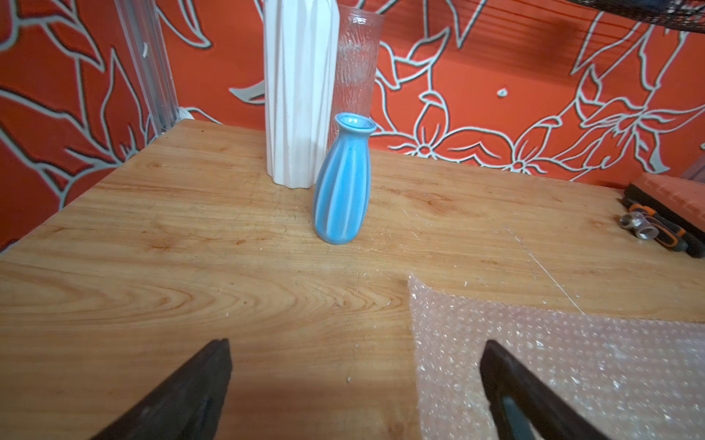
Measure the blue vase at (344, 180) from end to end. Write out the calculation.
Physical size: about 12.7 cm
Edges: (333, 244), (356, 114)
Size in pixels = sqrt((356 - 333)^2 + (244 - 114)^2) = 132 px
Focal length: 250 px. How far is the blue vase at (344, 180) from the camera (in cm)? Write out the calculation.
Depth = focal length * physical size / size in pixels = 250 * 12.7 / 132 = 24.1 cm
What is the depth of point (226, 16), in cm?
38.5
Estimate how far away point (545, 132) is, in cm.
53.2
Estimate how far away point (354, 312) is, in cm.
22.1
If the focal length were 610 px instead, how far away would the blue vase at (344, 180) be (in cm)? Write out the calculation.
Depth = focal length * physical size / size in pixels = 610 * 12.7 / 132 = 58.7 cm
